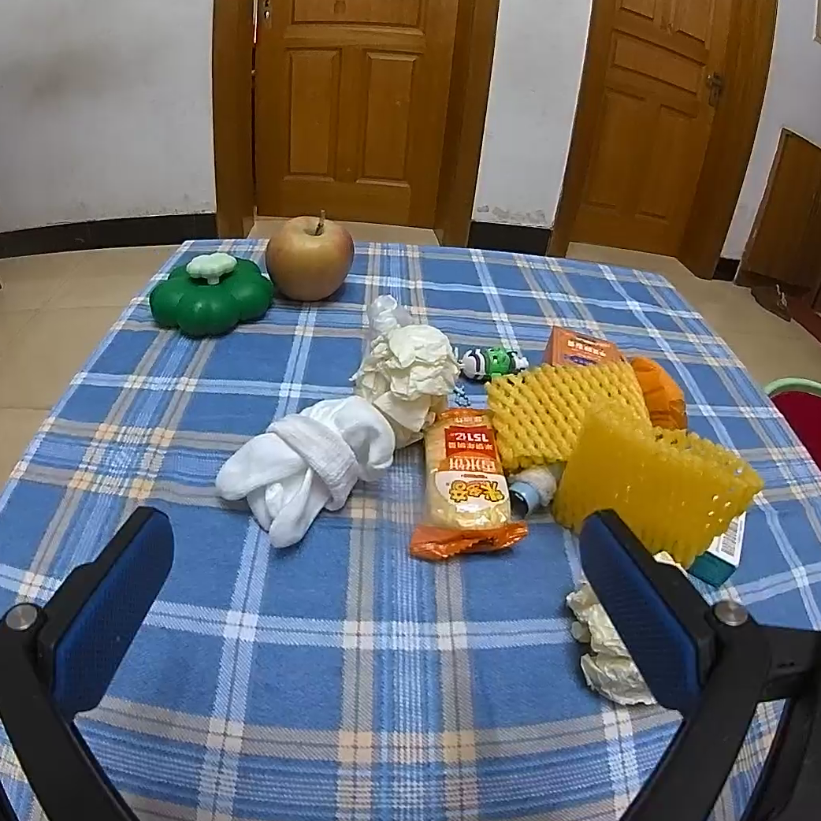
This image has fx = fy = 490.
Keeping the small toy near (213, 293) where it is, which way must the orange box near (567, 347) be moved to reach it, right or left?
=> left
On the image's horizontal axis, does the small toy fall left or right of the orange snack wrapper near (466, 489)?
=> left
With respect to the camera, is the orange bag near (663, 396) moved farther or closer when it's brought to the small toy?
=> farther
